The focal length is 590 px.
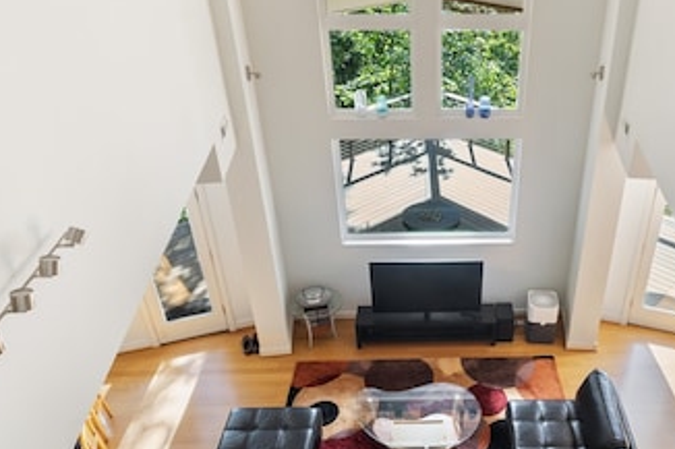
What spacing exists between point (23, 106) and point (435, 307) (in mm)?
4969

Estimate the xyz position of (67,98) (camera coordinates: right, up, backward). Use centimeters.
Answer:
(-101, 49, -252)

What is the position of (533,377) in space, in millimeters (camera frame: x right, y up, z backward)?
(2069, -1614, -5959)

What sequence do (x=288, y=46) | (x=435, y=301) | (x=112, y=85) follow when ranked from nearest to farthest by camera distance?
1. (x=112, y=85)
2. (x=288, y=46)
3. (x=435, y=301)

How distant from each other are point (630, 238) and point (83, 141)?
17.9 feet

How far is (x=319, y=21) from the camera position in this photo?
5.42 metres

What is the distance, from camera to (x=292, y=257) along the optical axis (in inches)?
269

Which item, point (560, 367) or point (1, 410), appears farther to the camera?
point (560, 367)

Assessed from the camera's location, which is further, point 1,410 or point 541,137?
point 541,137

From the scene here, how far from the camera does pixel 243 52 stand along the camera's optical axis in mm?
5332

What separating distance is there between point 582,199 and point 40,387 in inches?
199

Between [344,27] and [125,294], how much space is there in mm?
3481

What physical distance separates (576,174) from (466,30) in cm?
186

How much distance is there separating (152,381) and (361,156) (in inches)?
124

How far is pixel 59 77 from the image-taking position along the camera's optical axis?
2.48 m

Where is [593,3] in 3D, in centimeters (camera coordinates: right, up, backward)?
(226, 196, -494)

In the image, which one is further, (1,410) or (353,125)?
(353,125)

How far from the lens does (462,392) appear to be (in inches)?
219

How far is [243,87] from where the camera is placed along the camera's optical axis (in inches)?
206

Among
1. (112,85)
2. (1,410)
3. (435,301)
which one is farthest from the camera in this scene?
(435,301)

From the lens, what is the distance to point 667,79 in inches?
138

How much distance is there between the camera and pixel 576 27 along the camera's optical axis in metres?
5.07

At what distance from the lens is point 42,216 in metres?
2.33
